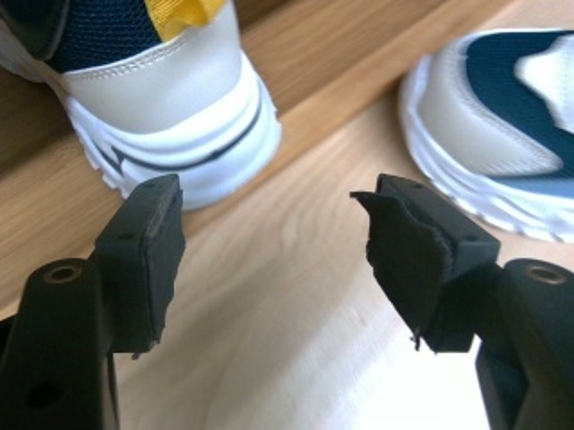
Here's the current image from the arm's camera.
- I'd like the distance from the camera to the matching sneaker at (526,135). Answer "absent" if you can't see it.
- 0.154 meters
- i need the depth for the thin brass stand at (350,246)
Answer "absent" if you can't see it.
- absent
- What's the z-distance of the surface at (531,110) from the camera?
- 0.156 meters
